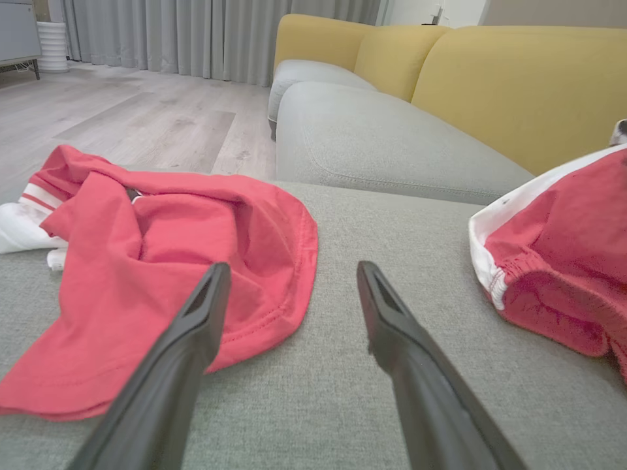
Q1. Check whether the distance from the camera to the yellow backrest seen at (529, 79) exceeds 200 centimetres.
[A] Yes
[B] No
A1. B

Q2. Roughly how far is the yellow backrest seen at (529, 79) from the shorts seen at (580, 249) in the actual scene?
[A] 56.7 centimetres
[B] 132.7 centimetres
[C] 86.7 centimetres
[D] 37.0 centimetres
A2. C

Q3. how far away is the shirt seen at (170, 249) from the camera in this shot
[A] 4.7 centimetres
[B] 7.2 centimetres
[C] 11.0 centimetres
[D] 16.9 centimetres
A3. D

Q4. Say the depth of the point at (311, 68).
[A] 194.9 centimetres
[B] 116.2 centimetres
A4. A

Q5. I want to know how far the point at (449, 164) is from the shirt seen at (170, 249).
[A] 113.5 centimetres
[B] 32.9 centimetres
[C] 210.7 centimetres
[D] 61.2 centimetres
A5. D

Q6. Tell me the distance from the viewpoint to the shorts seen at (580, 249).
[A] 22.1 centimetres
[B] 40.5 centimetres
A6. A

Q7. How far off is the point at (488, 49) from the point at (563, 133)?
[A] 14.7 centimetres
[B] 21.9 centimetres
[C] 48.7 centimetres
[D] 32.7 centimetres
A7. C

